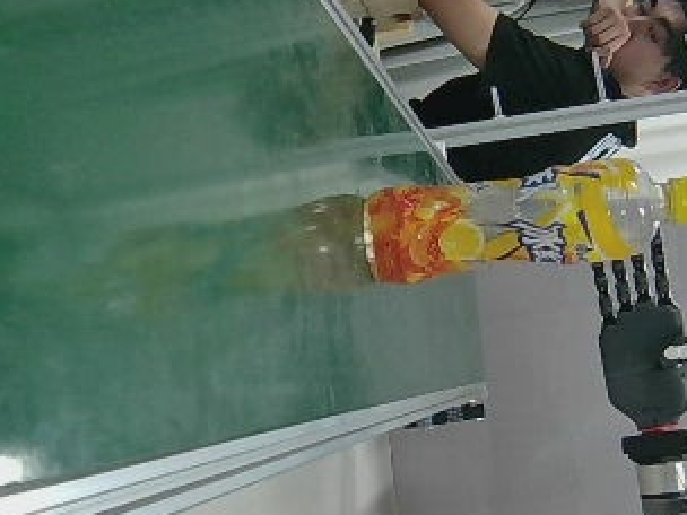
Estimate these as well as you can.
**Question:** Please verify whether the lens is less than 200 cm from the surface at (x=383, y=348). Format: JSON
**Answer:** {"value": true}

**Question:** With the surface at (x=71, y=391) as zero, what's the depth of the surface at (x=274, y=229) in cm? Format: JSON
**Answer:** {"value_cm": 21.5}

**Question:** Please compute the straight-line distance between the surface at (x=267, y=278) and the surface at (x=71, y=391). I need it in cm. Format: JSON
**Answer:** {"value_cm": 19.7}

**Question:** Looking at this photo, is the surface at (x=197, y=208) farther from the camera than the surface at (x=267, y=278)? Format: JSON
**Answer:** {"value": false}

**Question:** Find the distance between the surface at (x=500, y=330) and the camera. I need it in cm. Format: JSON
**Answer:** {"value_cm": 167.6}

